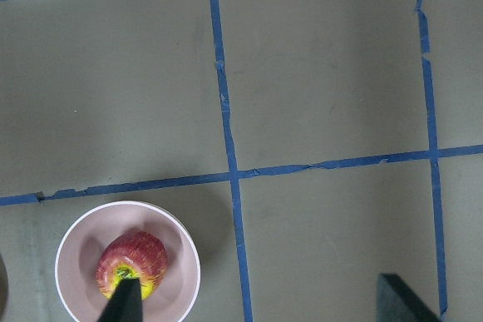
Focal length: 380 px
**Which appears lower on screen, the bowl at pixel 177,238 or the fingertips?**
The fingertips

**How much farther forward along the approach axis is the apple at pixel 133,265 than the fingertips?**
23.9 cm

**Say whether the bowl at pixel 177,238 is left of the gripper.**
Yes

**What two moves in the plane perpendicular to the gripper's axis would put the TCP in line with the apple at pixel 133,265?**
Left: 11.3 cm; down: 9.1 cm

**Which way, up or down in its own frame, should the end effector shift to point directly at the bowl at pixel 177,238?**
Down

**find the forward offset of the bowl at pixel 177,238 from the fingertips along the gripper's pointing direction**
28.8 cm

